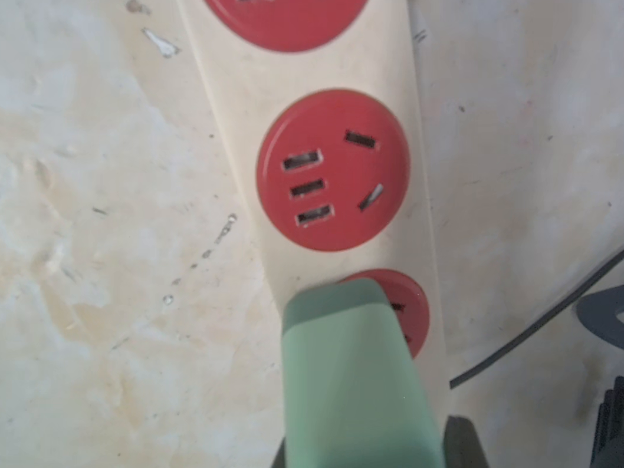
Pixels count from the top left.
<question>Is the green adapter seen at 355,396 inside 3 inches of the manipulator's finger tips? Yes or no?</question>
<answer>Yes</answer>
